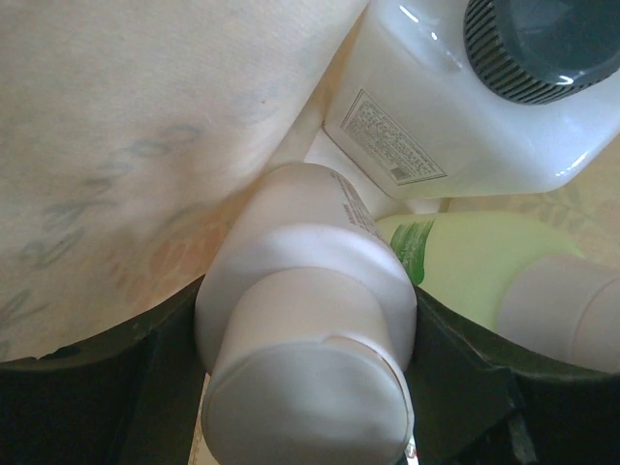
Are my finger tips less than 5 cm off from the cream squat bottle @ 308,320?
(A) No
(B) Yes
(A) No
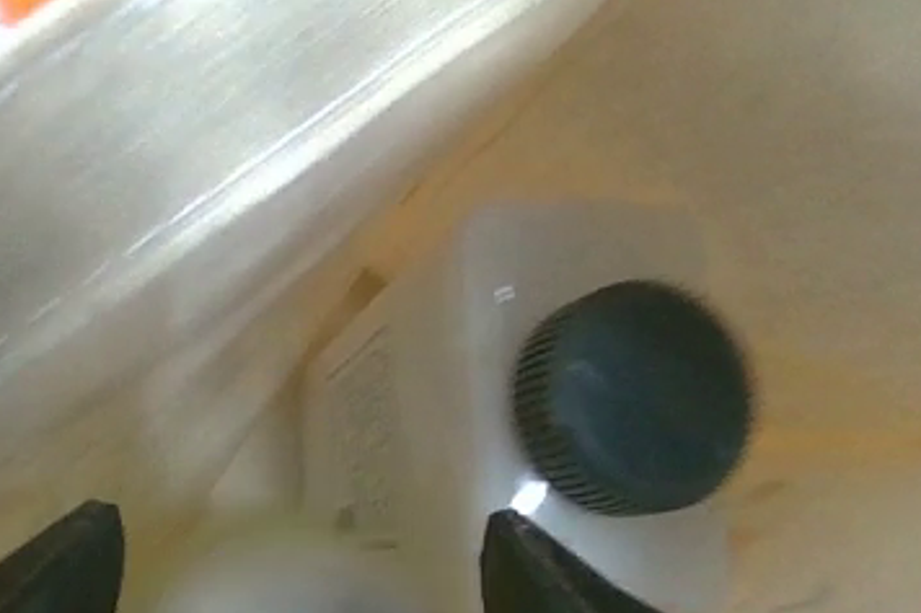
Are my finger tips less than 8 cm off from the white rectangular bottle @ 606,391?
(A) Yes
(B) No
(A) Yes
